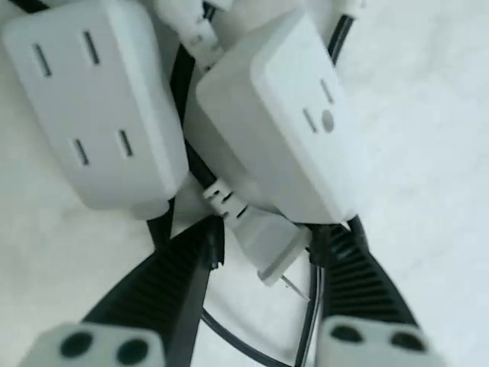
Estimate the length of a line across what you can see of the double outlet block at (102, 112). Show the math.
Real size ≈ 3.1 cm
Endpoints: (44, 130), (170, 93)
Apparent size = √((170 - 44)² + (130 - 93)²) = 131 px
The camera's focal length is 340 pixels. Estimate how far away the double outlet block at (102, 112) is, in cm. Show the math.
Depth = focal length · real size / apparent size = 340 · 3.1 / 131 = 8.0 cm
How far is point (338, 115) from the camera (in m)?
0.09
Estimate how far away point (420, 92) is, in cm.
11.4
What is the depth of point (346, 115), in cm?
9.1
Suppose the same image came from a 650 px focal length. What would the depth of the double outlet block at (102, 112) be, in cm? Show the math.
Depth = focal length · real size / apparent size = 650 · 3.1 / 131 = 15.4 cm
